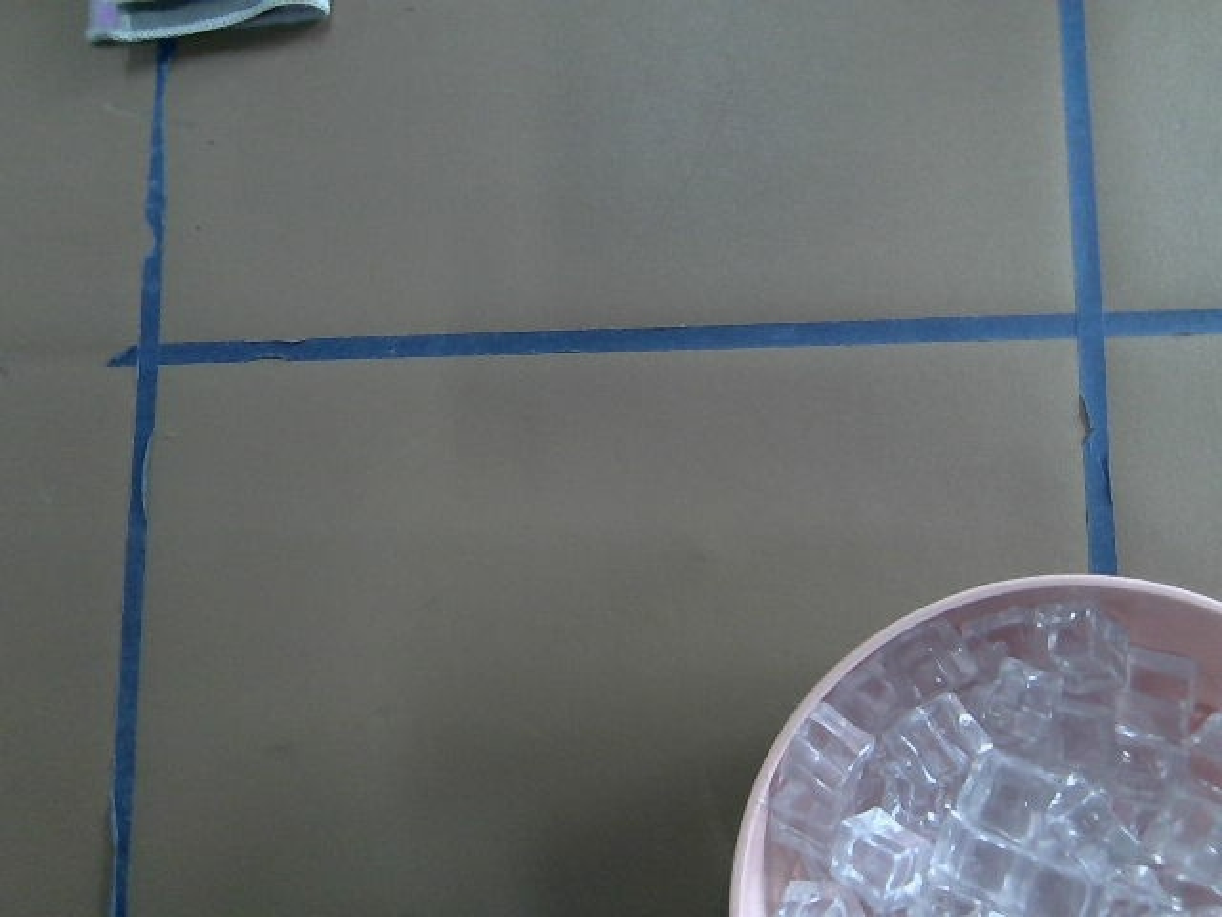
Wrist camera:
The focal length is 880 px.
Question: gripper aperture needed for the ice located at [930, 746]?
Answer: Around 2.8 cm.

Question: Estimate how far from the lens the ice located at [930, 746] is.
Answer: Around 29.1 cm.

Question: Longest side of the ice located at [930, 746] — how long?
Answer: Around 4.3 cm.

